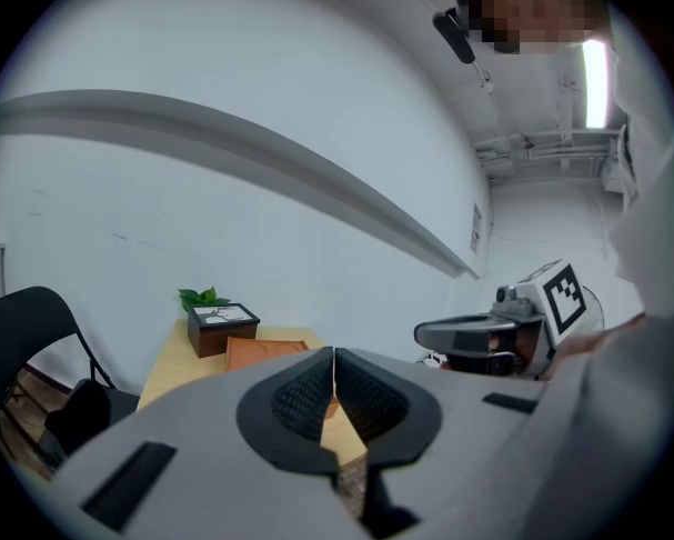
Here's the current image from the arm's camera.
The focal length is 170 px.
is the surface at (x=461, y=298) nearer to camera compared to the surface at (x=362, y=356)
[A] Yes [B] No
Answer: B
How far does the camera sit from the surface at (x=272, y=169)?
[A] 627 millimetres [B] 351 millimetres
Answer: A
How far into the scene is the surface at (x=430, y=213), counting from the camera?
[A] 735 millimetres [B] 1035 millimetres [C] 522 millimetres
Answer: B
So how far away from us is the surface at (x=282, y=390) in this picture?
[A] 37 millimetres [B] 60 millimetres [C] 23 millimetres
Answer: B
